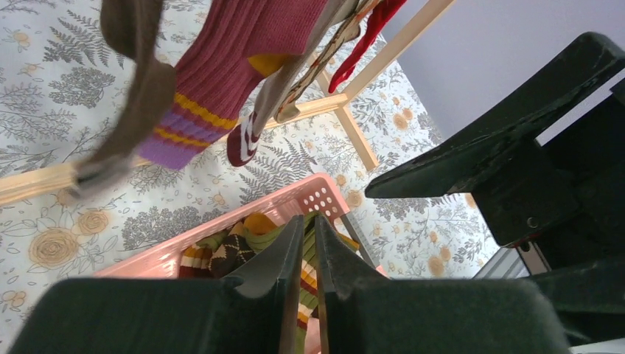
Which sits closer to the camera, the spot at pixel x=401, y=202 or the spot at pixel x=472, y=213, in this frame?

The spot at pixel x=401, y=202.

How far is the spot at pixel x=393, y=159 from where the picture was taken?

62.8 cm.

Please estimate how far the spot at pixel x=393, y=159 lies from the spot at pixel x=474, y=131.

48.0 cm.

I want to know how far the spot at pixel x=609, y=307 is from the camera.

10.9 cm.

